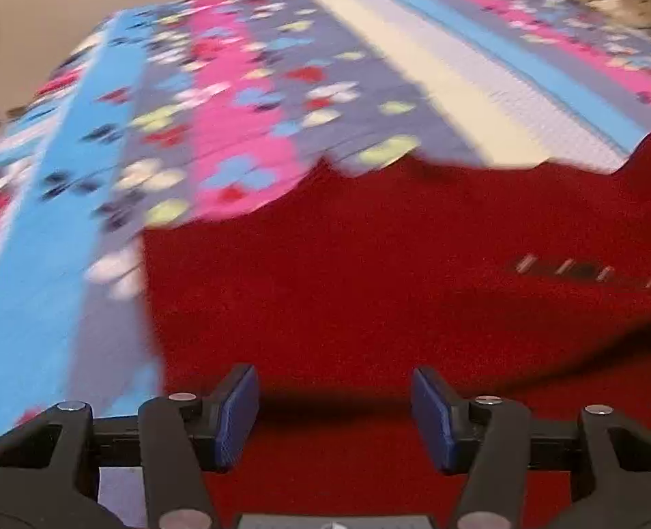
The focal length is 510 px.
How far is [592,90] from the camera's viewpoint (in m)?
0.748

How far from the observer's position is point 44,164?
1.816 ft

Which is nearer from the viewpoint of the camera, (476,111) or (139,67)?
(476,111)

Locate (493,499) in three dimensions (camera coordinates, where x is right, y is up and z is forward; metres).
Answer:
(0.024, -0.034, 0.065)

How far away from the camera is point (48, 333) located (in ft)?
1.168

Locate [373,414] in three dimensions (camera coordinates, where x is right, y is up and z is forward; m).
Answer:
(0.028, -0.088, 0.289)

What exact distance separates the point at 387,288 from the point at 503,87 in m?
0.517

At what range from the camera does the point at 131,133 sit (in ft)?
2.032

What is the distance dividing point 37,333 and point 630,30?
1.521 m

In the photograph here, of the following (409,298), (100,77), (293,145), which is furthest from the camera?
(100,77)

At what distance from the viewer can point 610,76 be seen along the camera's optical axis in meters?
0.815

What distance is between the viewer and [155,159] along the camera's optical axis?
56.5 cm

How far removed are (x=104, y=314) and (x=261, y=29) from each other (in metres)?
0.799

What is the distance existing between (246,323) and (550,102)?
0.599 meters

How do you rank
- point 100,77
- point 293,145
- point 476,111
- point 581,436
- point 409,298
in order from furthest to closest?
point 100,77 → point 476,111 → point 293,145 → point 409,298 → point 581,436

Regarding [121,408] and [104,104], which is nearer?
[121,408]

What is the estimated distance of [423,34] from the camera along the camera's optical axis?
3.080ft

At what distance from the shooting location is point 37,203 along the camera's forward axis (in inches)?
19.25

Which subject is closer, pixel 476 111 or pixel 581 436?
pixel 581 436

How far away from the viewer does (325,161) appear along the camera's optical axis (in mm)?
479

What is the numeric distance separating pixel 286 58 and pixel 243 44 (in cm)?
13.4

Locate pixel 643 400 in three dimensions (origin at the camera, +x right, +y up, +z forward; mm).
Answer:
(208, -91, 278)

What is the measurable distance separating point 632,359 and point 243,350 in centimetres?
26.6
